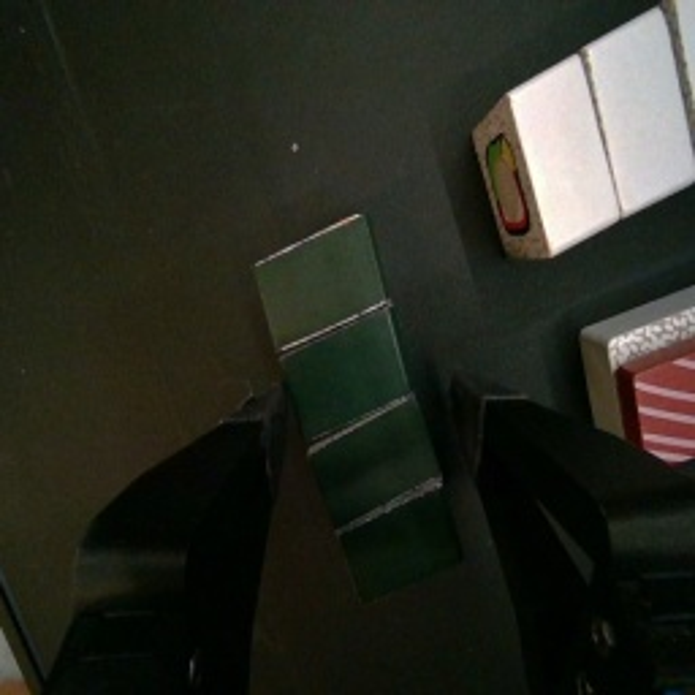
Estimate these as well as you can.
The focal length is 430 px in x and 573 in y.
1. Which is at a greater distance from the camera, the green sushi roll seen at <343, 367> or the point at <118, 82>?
point at <118, 82>
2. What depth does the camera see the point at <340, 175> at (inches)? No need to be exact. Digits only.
6
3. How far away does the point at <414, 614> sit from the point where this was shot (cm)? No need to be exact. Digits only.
17
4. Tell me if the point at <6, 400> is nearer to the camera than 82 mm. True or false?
False.
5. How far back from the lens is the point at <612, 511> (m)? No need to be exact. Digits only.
0.07
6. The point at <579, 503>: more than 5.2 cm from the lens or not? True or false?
True.
